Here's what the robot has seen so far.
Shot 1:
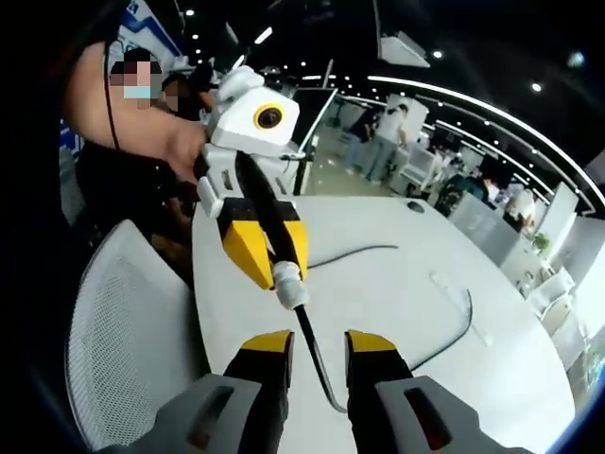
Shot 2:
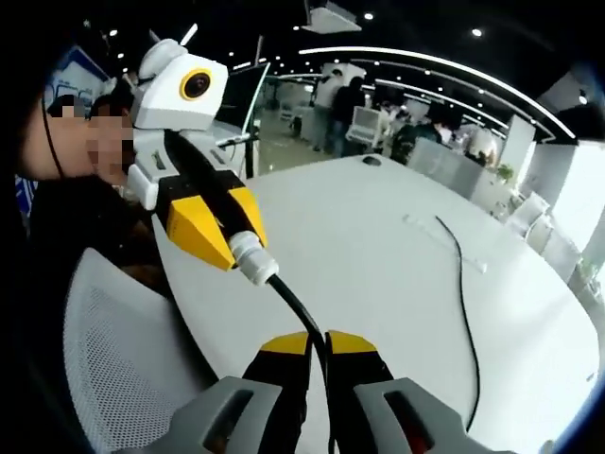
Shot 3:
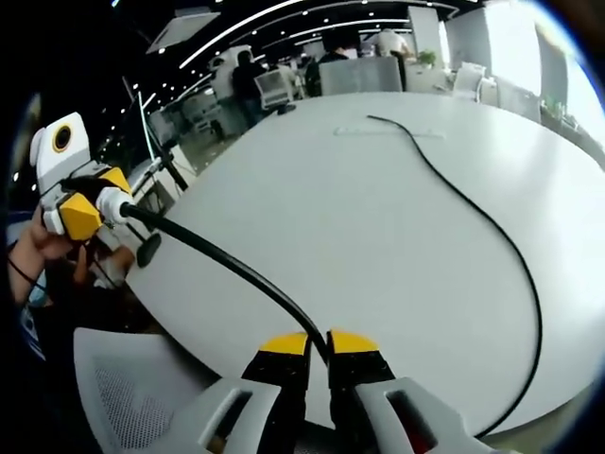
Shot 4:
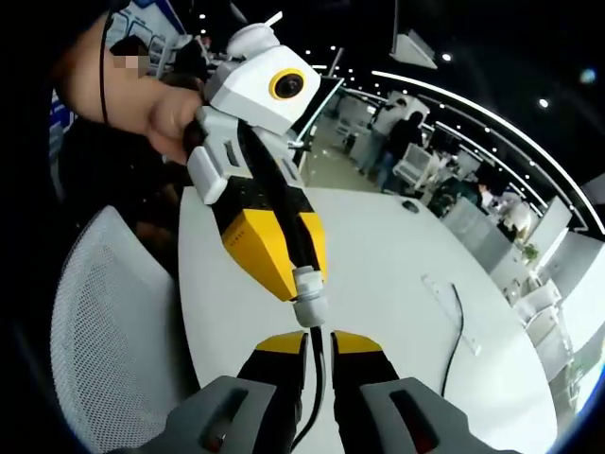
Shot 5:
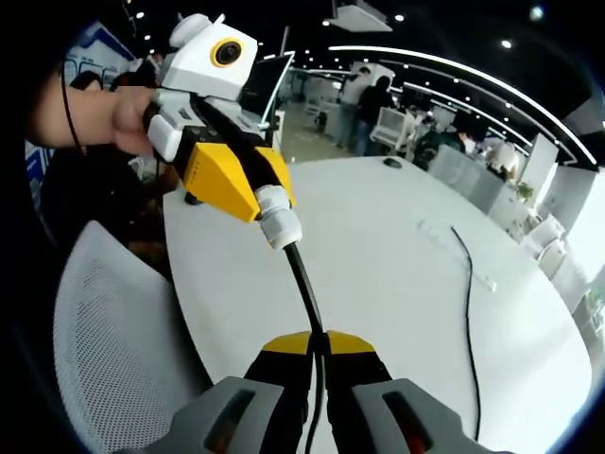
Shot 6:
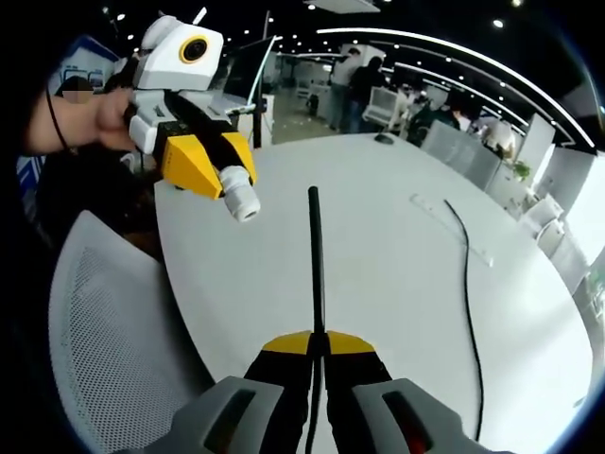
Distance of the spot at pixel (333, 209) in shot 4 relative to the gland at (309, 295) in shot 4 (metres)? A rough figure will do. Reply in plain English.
Around 0.5m.
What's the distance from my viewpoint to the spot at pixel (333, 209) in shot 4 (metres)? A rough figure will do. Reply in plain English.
Close to 0.6m.
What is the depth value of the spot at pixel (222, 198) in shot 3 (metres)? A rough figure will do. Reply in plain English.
Somewhere near 0.4m.
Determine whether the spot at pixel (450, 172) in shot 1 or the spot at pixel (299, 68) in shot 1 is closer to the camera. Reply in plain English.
It looks like the spot at pixel (450, 172) in shot 1 is nearer.
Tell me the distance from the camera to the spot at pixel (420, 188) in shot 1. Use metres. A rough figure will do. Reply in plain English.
Depth: 2.5m.
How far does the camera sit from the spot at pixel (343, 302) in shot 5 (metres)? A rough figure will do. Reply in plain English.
0.3m from the camera.
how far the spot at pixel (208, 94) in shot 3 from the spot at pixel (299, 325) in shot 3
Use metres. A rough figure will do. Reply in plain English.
My estimate is 4.7m.
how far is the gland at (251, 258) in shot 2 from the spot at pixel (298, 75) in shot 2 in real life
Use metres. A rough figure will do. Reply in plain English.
5.4m
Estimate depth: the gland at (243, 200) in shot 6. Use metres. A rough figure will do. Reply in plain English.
The camera is 0.1m from the gland at (243, 200) in shot 6.
